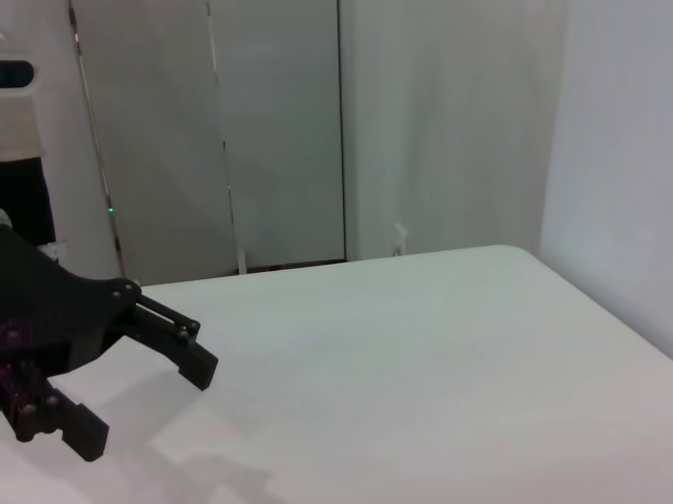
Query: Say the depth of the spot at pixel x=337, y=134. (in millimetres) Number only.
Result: 1902
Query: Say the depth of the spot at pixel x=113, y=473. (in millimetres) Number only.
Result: 439
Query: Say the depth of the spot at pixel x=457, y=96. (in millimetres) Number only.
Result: 1070
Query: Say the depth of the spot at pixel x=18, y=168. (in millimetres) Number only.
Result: 1175
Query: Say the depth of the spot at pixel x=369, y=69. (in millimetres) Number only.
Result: 1545
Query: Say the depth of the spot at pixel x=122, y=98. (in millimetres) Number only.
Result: 1765
